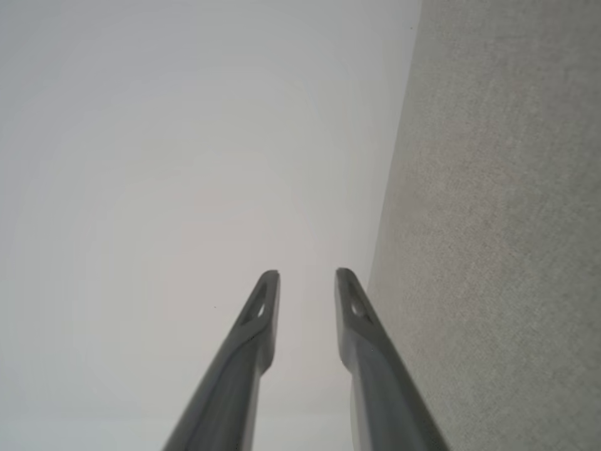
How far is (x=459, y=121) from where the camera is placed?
0.224 m

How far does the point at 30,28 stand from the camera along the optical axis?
0.463 meters

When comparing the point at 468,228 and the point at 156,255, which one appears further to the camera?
the point at 156,255

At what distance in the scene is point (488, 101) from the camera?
0.192 m

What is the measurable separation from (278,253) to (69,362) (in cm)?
66.8

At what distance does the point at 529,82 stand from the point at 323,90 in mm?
406

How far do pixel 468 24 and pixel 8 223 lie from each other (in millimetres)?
827

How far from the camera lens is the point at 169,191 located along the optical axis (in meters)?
0.612

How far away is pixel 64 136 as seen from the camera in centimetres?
54.6

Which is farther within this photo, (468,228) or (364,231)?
(364,231)

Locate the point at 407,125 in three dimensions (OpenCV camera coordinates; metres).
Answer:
(0.116, -0.108, 0.335)

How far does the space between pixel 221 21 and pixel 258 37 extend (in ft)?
0.200

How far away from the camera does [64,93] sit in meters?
0.515

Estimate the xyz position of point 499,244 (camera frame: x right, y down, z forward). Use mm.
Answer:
(118, 11, 183)

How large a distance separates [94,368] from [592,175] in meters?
1.066

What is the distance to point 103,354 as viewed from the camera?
81.5cm

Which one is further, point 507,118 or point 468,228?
point 468,228

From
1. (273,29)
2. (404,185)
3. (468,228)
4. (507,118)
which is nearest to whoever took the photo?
(507,118)

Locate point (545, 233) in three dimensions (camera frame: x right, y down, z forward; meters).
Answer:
(0.122, 0.004, 0.152)

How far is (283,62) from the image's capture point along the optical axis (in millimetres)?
505

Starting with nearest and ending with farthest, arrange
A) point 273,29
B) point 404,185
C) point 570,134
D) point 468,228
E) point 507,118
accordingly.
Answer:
point 570,134 → point 507,118 → point 468,228 → point 404,185 → point 273,29

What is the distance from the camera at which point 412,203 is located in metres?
0.307

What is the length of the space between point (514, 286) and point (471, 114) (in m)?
0.117
